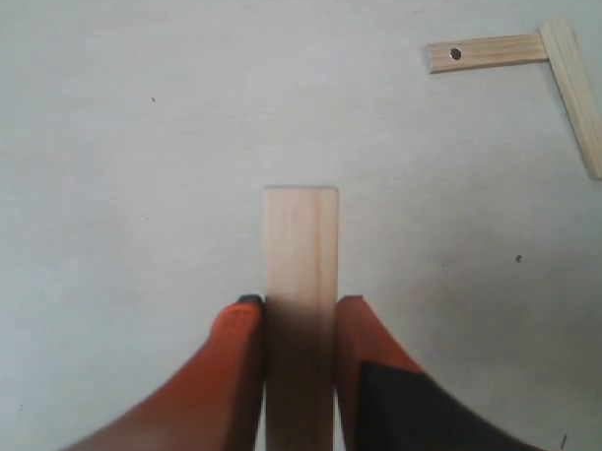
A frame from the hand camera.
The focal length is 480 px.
Depth comparison of the spot at (117,84) and the spot at (463,159): the farther is the spot at (463,159).
The spot at (506,415) and the spot at (463,159) sit about sixteen centimetres from each other.
The segment joining the spot at (241,251) and the spot at (498,4) has a length of twenty-five centimetres.
The spot at (498,4) is at a depth of thirty-four centimetres.
The spot at (333,66) is at a depth of thirty centimetres.
Along the camera's viewing axis, the spot at (241,251) is twenty-seven centimetres out.
The spot at (596,135) appears at a camera distance of thirty-four centimetres.
